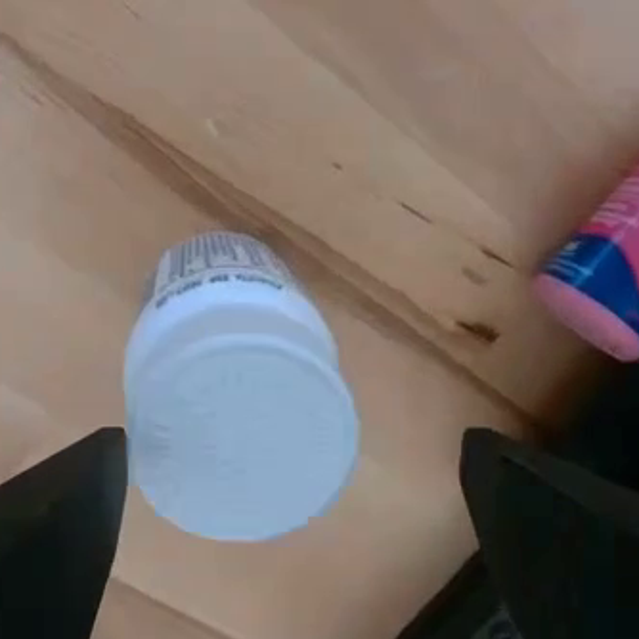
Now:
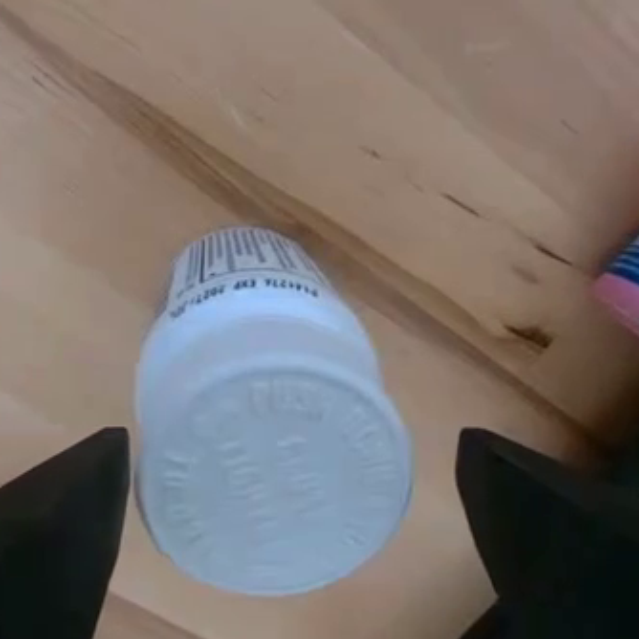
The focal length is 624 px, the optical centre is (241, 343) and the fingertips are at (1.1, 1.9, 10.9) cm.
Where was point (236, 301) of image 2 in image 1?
[211, 292]
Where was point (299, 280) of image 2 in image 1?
[266, 276]
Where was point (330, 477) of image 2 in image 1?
[290, 438]
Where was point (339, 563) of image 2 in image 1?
[299, 515]
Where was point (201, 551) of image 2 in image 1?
[182, 500]
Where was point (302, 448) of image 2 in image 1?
[267, 414]
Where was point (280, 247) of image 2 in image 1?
[252, 248]
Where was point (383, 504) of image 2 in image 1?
[334, 459]
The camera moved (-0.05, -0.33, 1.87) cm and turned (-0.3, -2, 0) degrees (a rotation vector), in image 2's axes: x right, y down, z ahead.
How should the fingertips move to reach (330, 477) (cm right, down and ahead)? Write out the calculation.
In image 1: (290, 438)
Lens distortion: small
With the camera's turn undone = (290, 438) rotated by (0.3, 2, 0) degrees = (312, 435)
Shift in y = 435 - 477 = -42 px
Pixels from centre = 435 - 343 = 92 px
Depth = (focal length * move down - pixels from centre * move ahead) / shift = (624 * (-0.33) - 92 * 1.87) / (-42) = (-205.92 - 172.04) / (-42) = -377.96 / (-42) = 9.0 cm
Right of the camera = (x - centre x) * depth / focal length = (330 - 241) * 9.0 / 624 = 1.3 cm
Down from the camera = (y - centre y) * depth / focal length = (477 - 343) * 9.0 / 624 = 1.9 cm
Offset = (right, down, depth) - fingertips = (1.3, 1.9, 9.0) - (1.1, 1.9, 10.9) = (0.2, 0.0, -1.9) cm
Between the fingers? yes
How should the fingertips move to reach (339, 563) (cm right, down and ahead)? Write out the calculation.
In image 1: (299, 515)
Lens distortion: small
With the camera's turn undone = (299, 515) rotated by (0.3, 2, 0) degrees = (321, 512)
Shift in y = 512 - 563 = -51 px
Pixels from centre = 512 - 343 = 169 px
Depth = (focal length * move down - pixels from centre * move ahead) / shift = (624 * (-0.33) - 169 * 1.87) / (-51) = (-205.92 - 316.03) / (-51) = -521.95 / (-51) = 10.2 cm
Right of the camera = (x - centre x) * depth / focal length = (339 - 241) * 10.2 / 624 = 1.6 cm
Down from the camera = (y - centre y) * depth / focal length = (563 - 343) * 10.2 / 624 = 3.6 cm
Offset = (right, down, depth) - fingertips = (1.6, 3.6, 10.2) - (1.1, 1.9, 10.9) = (0.5, 1.7, -0.7) cm
Between the fingers? maybe
